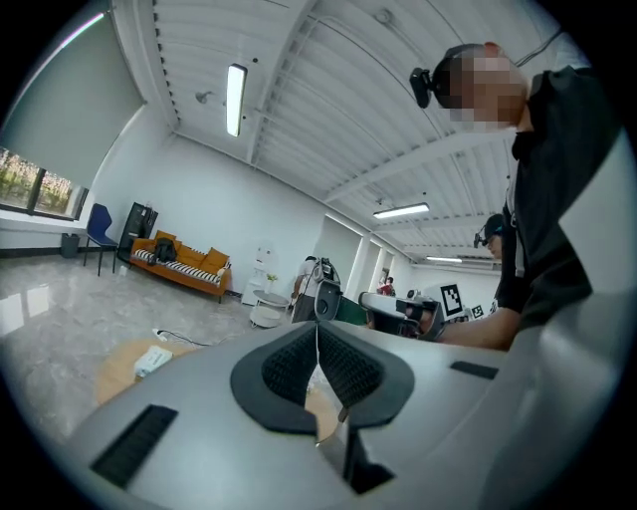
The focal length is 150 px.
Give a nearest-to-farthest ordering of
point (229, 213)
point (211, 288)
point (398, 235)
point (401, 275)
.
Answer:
1. point (211, 288)
2. point (229, 213)
3. point (398, 235)
4. point (401, 275)

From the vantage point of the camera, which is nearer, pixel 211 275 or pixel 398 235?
pixel 211 275

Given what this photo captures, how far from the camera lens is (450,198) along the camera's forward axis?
203.0 cm

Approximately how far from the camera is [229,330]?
1561 mm

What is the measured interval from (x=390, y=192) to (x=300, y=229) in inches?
83.37

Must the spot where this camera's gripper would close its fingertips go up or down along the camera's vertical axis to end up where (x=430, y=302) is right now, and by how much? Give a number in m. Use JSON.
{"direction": "down", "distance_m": 0.028}

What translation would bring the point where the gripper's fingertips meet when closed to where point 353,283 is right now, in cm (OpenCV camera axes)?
(109.4, 99.5, 421.5)

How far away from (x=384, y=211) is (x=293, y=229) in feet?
6.65

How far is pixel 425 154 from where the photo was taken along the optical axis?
1.40 m

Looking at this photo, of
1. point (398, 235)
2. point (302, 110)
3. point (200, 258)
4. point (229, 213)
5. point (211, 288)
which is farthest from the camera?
point (398, 235)

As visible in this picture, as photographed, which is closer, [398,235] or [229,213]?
[229,213]

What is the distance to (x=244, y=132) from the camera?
2.14 meters

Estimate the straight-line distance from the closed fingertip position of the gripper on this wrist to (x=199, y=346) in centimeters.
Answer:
166.2

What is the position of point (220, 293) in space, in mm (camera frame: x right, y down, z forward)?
(-1574, 737, 2142)

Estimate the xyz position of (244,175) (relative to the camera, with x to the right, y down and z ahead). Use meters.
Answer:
(-1.563, -1.566, 2.857)

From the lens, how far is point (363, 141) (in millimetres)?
1760

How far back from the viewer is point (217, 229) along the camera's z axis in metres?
2.64

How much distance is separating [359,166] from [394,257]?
13.045ft

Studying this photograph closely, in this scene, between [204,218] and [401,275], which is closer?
[204,218]

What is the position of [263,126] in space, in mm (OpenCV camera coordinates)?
(-861, -1969, 1929)

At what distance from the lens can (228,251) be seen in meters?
2.75

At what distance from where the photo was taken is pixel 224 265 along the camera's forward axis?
2.62 m

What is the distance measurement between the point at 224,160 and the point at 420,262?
7216 mm

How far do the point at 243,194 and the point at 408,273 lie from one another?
6.40m

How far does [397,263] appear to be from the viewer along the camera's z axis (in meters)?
5.23

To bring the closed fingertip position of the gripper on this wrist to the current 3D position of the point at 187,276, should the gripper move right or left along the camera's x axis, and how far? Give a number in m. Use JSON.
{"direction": "left", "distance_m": 2.018}

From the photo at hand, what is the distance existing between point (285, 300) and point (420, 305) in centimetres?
237.4
